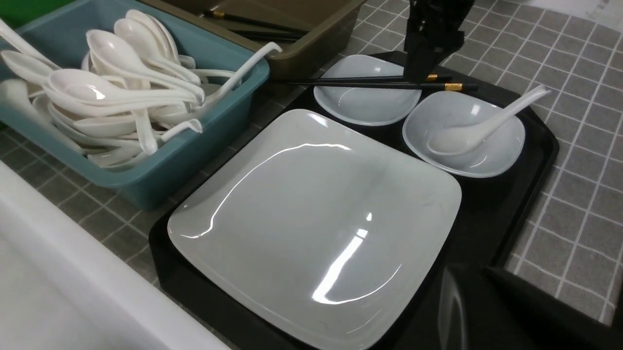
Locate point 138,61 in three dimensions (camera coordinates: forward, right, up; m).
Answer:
(0.497, -0.196, 0.135)

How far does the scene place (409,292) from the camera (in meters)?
0.403

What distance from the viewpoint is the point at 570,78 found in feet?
1.999

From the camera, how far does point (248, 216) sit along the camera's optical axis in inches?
18.04

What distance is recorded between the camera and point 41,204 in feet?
0.971

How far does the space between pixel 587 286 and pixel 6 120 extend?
1.910 ft

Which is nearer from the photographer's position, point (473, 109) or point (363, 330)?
point (363, 330)

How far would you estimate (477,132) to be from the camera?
0.518 m

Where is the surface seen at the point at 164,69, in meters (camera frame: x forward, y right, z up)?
(0.499, -0.168, 0.126)

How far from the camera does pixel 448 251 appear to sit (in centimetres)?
43.5

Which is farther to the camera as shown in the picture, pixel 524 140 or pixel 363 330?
pixel 524 140

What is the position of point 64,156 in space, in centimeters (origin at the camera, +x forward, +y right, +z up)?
(40.2, -22.6, 2.2)

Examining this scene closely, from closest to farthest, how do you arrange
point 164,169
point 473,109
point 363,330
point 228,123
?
point 363,330
point 164,169
point 228,123
point 473,109

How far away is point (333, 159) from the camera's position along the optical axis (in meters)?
0.508

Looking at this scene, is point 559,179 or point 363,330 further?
point 559,179

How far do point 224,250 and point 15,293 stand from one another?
0.193 metres

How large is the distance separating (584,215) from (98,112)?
0.524m

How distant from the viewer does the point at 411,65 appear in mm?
463

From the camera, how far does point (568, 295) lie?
0.408 meters

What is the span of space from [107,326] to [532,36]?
68.1 centimetres

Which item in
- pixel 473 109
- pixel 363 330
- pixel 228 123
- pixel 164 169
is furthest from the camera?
pixel 473 109

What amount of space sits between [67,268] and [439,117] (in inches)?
16.70

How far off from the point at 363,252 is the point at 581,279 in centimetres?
20.7
